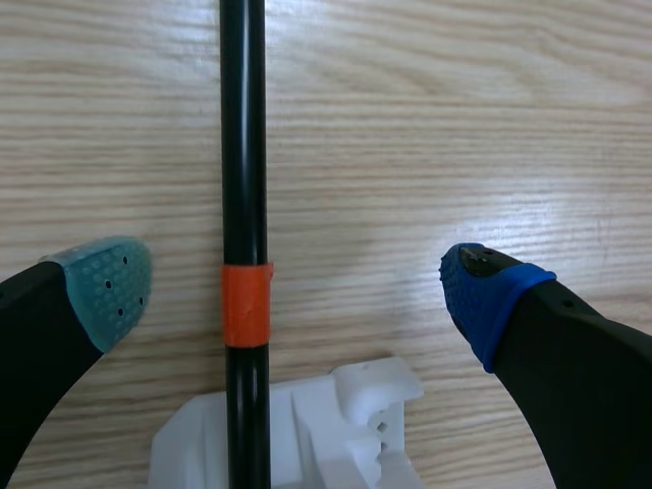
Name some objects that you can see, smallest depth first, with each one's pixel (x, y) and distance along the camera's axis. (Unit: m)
1. black rod: [241, 21], 0.100 m
2. white plastic part: [341, 429], 0.123 m

